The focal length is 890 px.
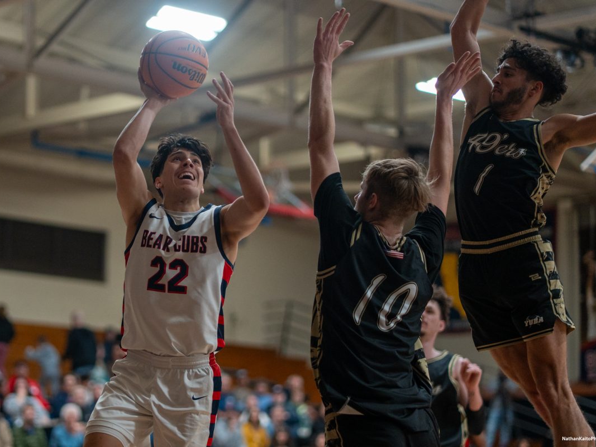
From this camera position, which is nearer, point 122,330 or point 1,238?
point 122,330

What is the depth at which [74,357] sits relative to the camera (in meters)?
19.2

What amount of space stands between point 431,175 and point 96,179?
65.0 ft

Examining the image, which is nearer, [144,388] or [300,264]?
[144,388]

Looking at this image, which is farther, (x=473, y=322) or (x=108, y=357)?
(x=108, y=357)

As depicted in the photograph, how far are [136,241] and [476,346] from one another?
7.07ft

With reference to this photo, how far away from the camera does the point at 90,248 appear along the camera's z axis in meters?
23.4

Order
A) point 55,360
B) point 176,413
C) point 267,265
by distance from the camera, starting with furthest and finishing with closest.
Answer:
1. point 267,265
2. point 55,360
3. point 176,413

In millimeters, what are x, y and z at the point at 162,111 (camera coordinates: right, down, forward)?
(-3178, -2633, 20898)

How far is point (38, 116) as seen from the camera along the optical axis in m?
19.3

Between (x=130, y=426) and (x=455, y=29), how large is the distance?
10.2 ft

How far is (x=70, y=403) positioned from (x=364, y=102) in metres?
11.3

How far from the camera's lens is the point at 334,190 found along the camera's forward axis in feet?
13.7

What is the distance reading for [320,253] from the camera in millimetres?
4286

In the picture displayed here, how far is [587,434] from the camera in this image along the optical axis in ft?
16.1

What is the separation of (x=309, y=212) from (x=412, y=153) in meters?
2.92

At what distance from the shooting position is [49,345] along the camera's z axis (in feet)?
65.4

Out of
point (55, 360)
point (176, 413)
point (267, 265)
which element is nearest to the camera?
point (176, 413)

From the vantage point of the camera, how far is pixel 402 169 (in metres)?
4.17

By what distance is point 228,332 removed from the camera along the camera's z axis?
2552 cm

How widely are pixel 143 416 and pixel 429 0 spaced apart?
883 centimetres

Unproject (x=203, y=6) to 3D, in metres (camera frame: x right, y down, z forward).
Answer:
(-1.75, -4.02, 16.52)

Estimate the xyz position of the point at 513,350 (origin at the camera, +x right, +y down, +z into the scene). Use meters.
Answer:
(1.27, 0.75, 5.24)
